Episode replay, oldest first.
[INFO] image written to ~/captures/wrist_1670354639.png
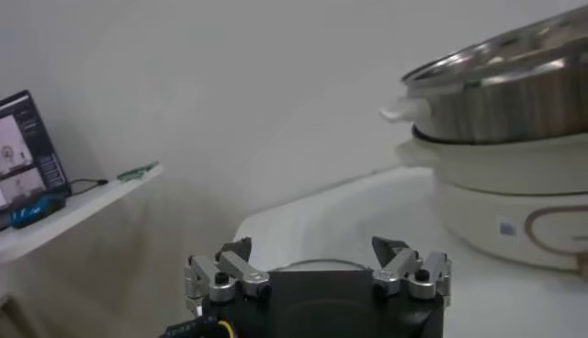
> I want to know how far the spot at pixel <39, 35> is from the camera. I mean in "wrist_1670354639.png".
69.0 centimeters
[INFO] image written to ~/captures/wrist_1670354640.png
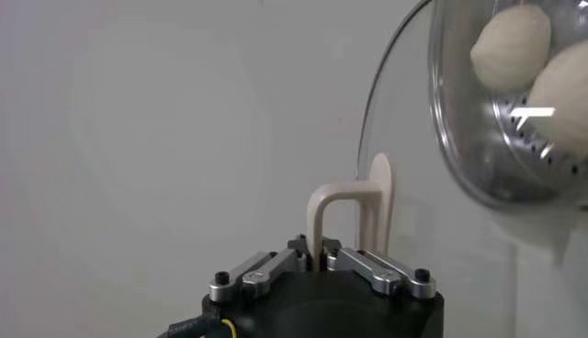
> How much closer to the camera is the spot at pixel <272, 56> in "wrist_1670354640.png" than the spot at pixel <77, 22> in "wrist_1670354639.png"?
9.8 centimeters
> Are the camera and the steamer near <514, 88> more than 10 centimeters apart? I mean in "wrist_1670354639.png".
yep
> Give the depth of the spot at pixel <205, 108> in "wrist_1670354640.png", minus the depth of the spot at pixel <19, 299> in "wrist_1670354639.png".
-30.4 centimeters
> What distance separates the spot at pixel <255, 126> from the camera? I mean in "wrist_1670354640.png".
59.9 centimeters
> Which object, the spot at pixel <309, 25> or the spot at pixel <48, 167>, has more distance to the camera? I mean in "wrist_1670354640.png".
the spot at pixel <48, 167>
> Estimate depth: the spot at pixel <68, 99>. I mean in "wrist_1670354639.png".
72.6 centimeters
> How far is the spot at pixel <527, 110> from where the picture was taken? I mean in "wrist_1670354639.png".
25.0 centimeters
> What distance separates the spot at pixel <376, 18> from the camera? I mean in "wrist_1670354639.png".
63.2 centimeters
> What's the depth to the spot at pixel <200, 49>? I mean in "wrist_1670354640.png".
59.3 centimeters
